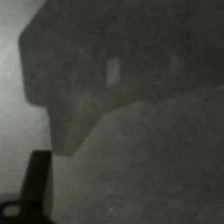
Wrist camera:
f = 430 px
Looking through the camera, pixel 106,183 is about 18.1 cm away.
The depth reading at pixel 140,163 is 17.6 cm.
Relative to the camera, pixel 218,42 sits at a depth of 15.2 cm.
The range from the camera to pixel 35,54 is 15.4 cm.
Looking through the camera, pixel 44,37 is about 15.1 cm away.
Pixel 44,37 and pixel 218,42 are 6.1 cm apart.
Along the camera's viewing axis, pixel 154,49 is 15.3 cm out.
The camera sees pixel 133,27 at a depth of 15.0 cm.
